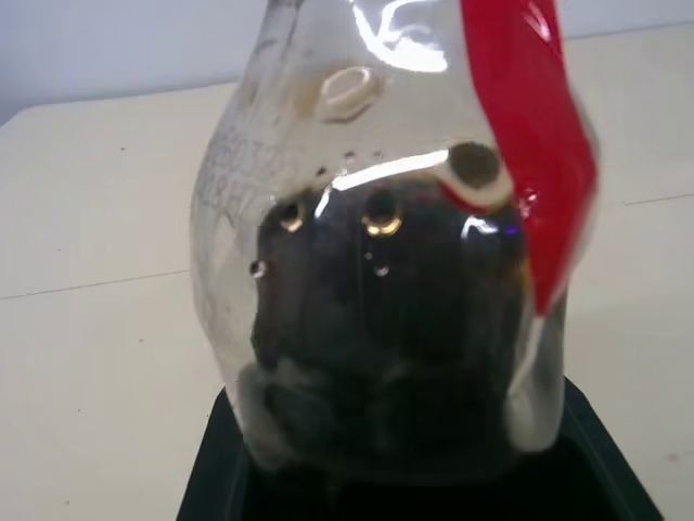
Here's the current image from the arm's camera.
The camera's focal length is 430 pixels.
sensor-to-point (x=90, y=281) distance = 9.1 inches
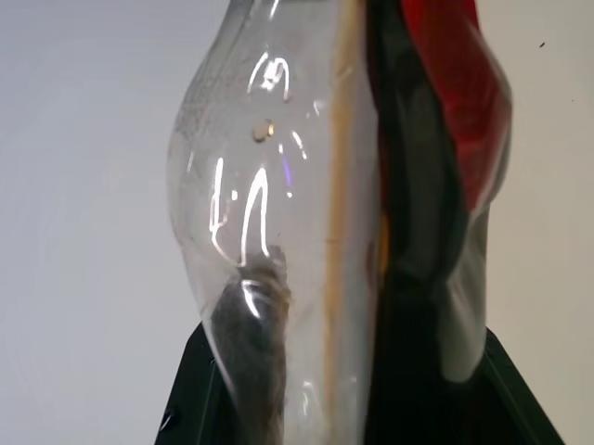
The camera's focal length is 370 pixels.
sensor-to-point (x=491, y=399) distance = 2.7 inches
